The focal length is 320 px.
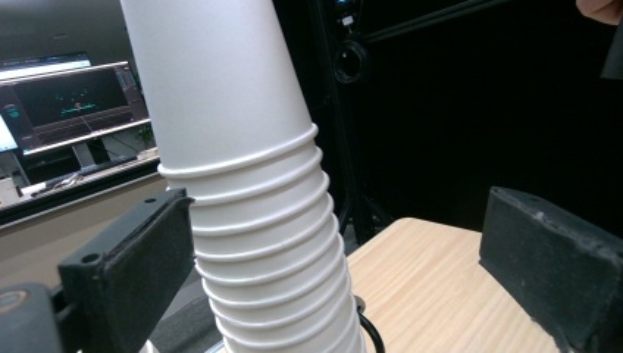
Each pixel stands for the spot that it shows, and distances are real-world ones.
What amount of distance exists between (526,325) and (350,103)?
125.3 centimetres

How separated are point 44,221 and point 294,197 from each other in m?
1.525

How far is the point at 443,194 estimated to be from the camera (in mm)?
1352

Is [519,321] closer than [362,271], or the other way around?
[519,321]

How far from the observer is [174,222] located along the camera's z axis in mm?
83

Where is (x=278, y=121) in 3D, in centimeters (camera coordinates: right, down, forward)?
(-1.5, -2.5, 14.6)

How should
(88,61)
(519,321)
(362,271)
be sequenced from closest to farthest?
(519,321) → (362,271) → (88,61)

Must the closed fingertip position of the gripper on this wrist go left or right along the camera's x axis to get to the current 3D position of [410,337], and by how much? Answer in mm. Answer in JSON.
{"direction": "right", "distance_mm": 103}

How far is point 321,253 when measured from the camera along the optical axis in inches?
6.50

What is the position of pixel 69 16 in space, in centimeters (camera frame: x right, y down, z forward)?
(-290.9, -192.1, 380.7)

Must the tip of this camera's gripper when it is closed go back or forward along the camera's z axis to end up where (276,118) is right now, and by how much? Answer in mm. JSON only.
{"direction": "forward", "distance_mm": 32}

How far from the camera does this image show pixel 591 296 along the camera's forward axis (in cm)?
6.1

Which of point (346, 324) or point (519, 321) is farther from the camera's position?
point (519, 321)

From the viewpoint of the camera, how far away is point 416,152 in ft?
4.510

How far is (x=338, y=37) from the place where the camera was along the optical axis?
4.661ft

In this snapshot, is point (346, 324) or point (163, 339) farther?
point (163, 339)

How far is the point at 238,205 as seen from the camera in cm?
14.5

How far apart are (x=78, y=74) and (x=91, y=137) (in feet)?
1.053

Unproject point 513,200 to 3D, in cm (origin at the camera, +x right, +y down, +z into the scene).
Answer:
(5.2, 0.6, 8.2)

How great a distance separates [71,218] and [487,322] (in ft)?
4.986

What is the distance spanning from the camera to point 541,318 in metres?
0.073

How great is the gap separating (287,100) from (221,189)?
5.1 cm

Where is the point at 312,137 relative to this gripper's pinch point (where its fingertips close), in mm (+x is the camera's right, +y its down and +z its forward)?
(-9, -27, 45)

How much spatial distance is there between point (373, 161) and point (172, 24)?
1.466 m

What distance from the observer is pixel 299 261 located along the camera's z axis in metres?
0.158

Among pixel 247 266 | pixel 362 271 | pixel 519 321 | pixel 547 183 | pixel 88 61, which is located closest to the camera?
pixel 247 266

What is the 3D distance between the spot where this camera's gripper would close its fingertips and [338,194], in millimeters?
1475
